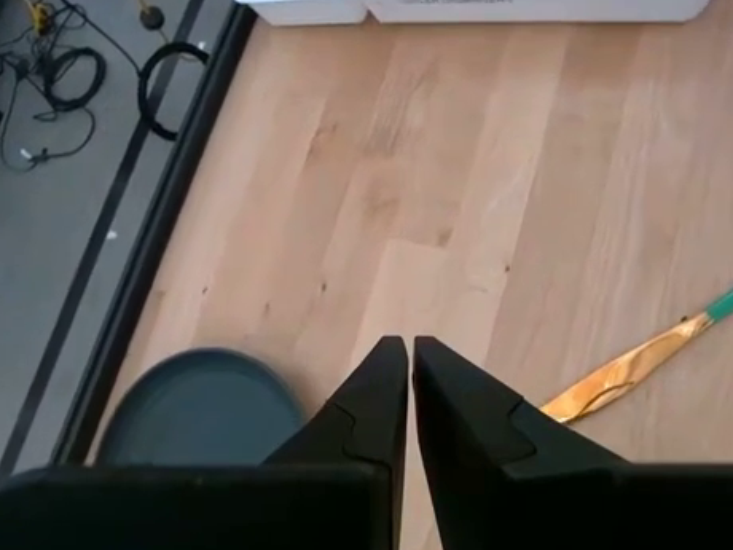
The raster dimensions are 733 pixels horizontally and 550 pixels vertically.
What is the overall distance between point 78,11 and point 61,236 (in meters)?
1.007

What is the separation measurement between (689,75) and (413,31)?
21.2 cm

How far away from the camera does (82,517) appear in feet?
0.116

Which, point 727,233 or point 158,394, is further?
point 158,394

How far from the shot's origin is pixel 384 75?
436 mm

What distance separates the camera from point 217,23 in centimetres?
179.2

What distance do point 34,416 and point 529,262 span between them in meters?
1.765

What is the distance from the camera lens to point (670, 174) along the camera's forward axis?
0.335 m

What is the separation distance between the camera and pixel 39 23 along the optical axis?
2144 mm

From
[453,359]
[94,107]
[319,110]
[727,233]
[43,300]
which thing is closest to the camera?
[453,359]

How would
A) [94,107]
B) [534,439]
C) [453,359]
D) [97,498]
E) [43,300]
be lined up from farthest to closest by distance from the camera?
1. [94,107]
2. [43,300]
3. [453,359]
4. [534,439]
5. [97,498]

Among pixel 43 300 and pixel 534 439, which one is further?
pixel 43 300

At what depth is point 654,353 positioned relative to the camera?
12.15 inches

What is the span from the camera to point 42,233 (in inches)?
71.68

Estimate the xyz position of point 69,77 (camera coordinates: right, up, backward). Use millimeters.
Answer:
(-1174, 780, -2011)

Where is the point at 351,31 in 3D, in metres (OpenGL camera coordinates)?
(-0.014, 0.218, -0.461)

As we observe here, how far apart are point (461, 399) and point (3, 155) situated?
248.8 centimetres

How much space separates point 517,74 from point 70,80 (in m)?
2.141

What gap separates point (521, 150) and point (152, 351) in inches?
13.48

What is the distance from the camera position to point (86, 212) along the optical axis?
1768 millimetres

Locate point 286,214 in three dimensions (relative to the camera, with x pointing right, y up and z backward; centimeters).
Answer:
(-6.7, 5.1, -43.2)

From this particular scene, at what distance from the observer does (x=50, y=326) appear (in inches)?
66.24
